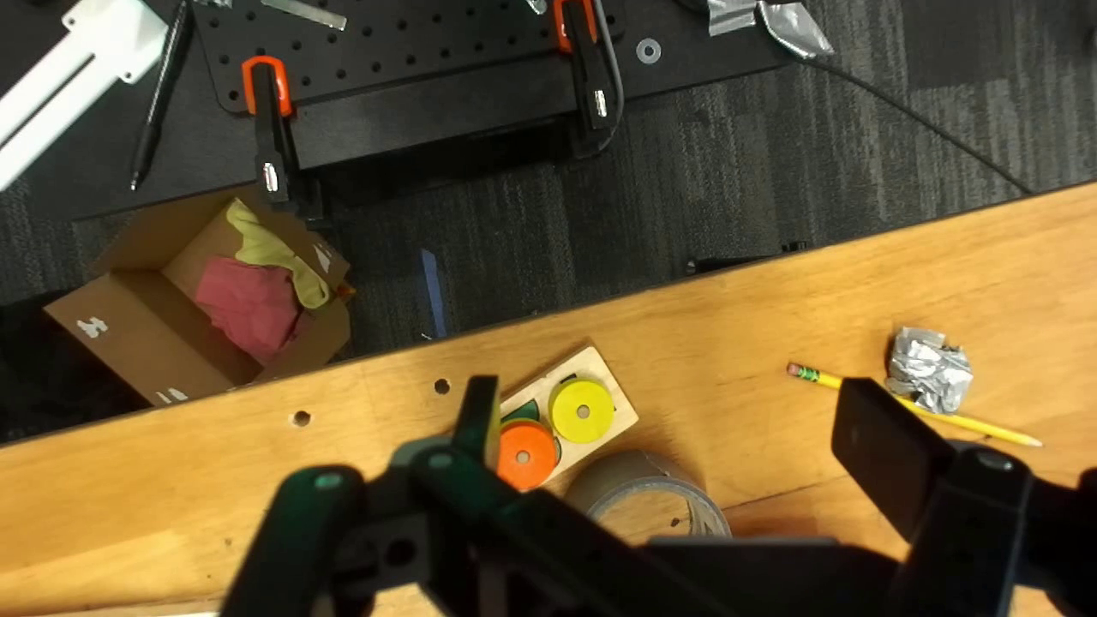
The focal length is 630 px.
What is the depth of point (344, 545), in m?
0.097
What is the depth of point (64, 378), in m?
1.156
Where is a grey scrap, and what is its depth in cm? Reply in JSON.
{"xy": [931, 375], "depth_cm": 37.6}
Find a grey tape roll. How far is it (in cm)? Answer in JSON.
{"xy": [634, 472], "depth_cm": 34.2}
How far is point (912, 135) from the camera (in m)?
1.507
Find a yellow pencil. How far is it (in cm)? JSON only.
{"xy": [801, 371], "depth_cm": 37.9}
